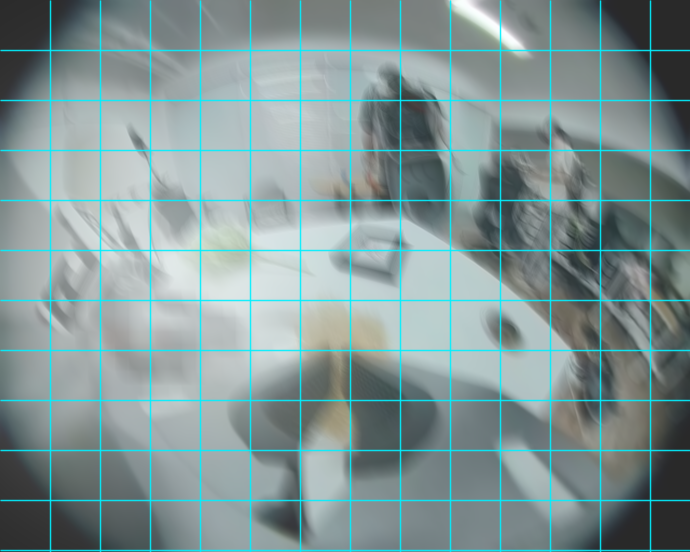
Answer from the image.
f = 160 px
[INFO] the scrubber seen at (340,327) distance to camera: 11.5 cm
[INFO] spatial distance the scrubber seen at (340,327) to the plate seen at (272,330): 10.5 cm
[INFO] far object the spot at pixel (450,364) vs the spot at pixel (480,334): The spot at pixel (480,334)
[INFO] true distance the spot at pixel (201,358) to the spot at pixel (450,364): 27.5 cm
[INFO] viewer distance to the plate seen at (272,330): 17.6 cm
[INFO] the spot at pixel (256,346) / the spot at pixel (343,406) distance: 11.5 cm
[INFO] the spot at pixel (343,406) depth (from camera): 9.8 cm
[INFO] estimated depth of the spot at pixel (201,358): 13.9 cm
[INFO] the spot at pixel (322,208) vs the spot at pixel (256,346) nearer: The spot at pixel (256,346)
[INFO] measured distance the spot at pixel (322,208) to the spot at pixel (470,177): 273.7 cm
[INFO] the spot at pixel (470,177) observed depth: 229.1 cm
